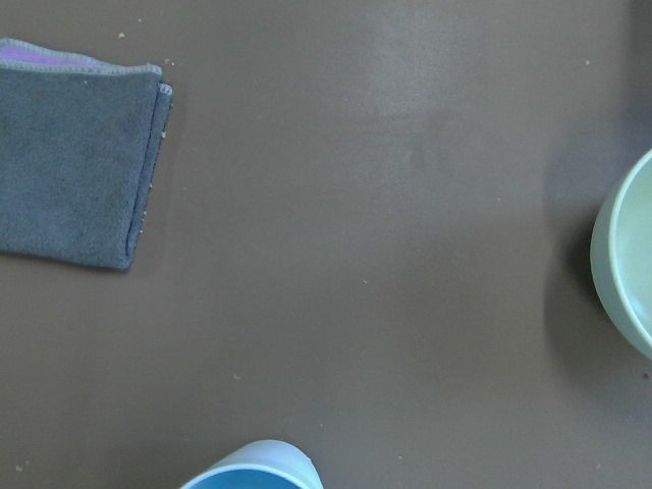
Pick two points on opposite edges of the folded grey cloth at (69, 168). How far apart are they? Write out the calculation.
Actual span ≈ 12.7 cm
Edge pixels: (54, 259), (88, 57)
Span in pixels = sqrt((88 - 54)^2 + (259 - 57)^2) = 205 px
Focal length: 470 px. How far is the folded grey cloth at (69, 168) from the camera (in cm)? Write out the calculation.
Depth = focal length * actual span / span in pixels = 470 * 12.7 / 205 = 29.1 cm
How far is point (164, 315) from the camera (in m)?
0.276
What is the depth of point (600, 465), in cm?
26.3
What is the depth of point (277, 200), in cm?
28.7
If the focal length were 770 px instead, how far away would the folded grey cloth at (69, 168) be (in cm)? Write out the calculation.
Depth = focal length * actual span / span in pixels = 770 * 12.7 / 205 = 47.7 cm
